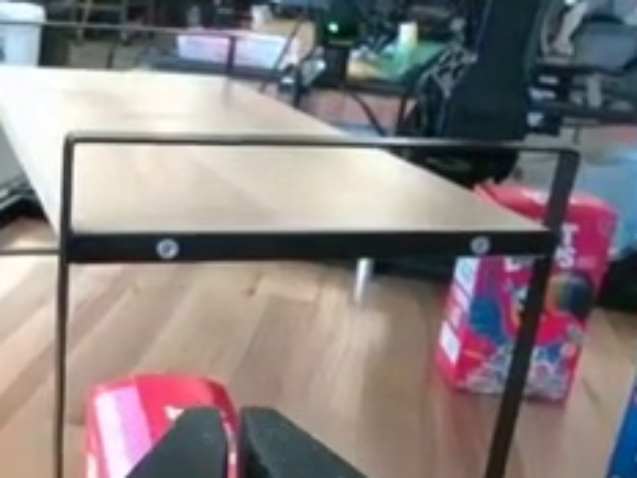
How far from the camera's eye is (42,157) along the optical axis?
1.268 ft

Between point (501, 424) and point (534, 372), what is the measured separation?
15.9cm

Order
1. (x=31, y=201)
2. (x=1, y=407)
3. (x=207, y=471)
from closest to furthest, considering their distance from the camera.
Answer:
(x=207, y=471), (x=1, y=407), (x=31, y=201)

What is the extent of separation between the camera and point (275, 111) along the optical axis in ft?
1.90

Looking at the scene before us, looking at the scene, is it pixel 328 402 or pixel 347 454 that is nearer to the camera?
pixel 347 454

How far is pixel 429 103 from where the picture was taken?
2.390 ft

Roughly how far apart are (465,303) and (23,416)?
0.28 meters

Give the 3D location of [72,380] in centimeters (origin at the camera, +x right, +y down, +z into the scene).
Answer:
(-14.3, 8.2, 50.0)

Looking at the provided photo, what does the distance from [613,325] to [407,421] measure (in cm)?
26.8

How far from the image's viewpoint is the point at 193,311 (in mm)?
629

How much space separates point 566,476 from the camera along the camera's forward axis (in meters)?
0.49

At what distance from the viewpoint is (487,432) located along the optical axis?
1.713 ft

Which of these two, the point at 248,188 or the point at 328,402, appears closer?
the point at 248,188

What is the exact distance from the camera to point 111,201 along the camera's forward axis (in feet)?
1.09

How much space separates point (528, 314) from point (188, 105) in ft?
0.86

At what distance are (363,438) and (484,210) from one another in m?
0.16

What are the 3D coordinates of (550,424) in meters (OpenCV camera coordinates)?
(0.132, 0.109, 0.542)

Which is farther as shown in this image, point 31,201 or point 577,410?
point 31,201

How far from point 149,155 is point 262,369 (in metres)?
0.19

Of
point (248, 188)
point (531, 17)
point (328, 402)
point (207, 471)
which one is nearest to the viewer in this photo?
point (207, 471)

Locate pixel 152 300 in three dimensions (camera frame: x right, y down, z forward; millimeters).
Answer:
(-121, 45, 635)

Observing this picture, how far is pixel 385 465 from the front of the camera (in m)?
0.47

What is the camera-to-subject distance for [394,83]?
1.96 meters
